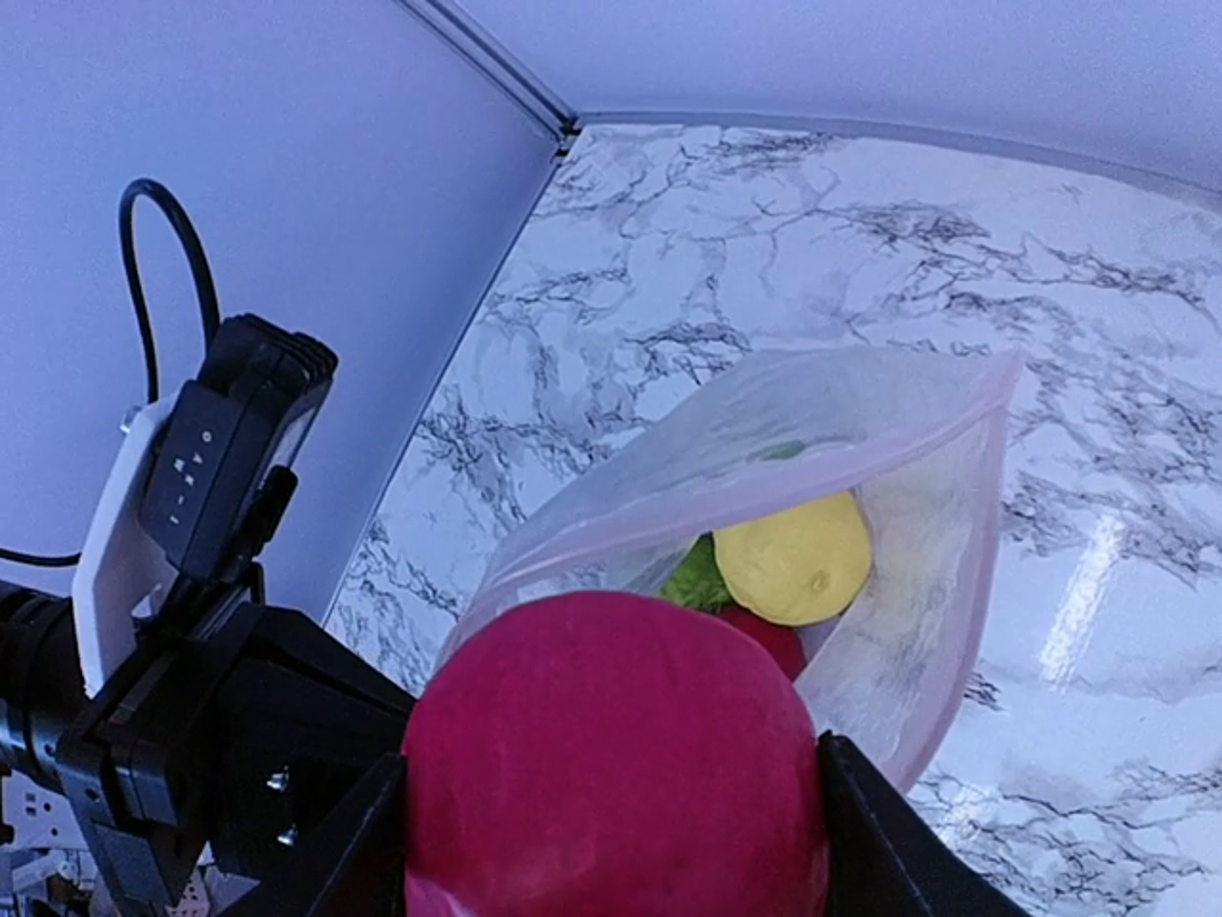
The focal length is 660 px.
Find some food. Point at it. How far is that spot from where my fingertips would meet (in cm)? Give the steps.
Where the fingertips would meet: at (602, 787), depth ≈ 9.4 cm
Food: at (795, 564), depth ≈ 28.4 cm
Forward = object depth - fingertip depth = 28.4 - 9.4 = 19.0 cm
Right of the fingertips ≈ 8.9 cm
Down from the fingertips ≈ -0.2 cm
Total distance = √(forward² + right² + down²) = √(19.0² + 8.9² + (-0.2)²) = 21.0 cm
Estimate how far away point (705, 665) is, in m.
0.086
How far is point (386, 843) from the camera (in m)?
0.078
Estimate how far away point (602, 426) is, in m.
0.493
